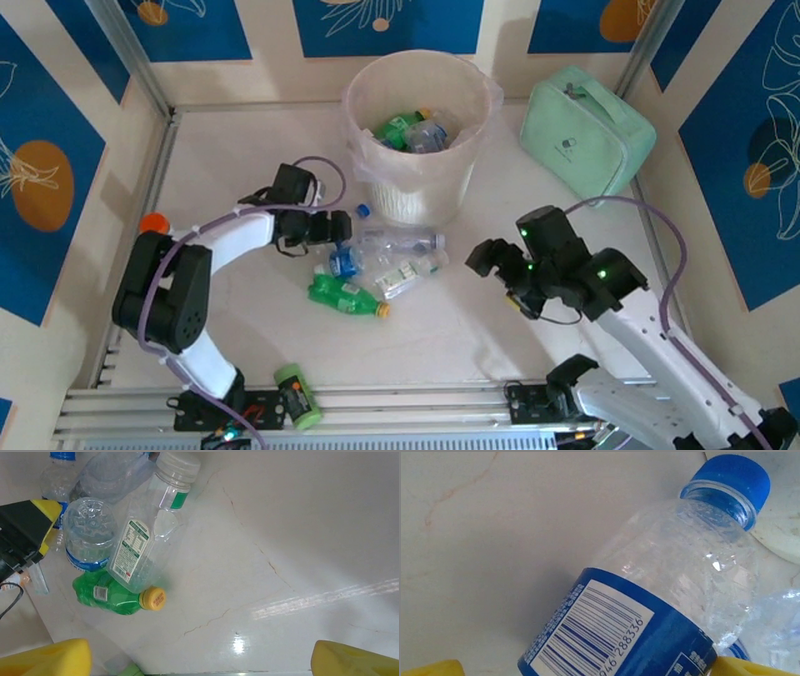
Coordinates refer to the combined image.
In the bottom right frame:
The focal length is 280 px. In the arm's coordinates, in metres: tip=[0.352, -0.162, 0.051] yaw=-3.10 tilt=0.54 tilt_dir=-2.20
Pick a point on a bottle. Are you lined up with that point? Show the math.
Bottle: at (637, 635)
Going straight down, the gripper lands at: (585, 673)
Error right in the image ≈ 0.006 m
Error up in the image ≈ 0.019 m
Image right, in the arm's axes = (cos(yaw), sin(yaw)) = (cos(-3.10), sin(-3.10)) = (-0.999, -0.042)
Image up, in the arm's axes = (-sin(yaw), cos(yaw)) = (0.042, -0.999)
Move = error right * image right + error up * image up = 0.006 * (-0.999, -0.042) + 0.019 * (0.042, -0.999) = (-0.005, -0.019) m
Target = tip + move = (0.352, -0.162) + (-0.005, -0.019) = (0.347, -0.181) m
Length of the move = sqrt((-0.005)^2 + (-0.019)^2) = 0.01965 m
Lined up (within 0.02 m)? 0.01965 < 0.02, so yes
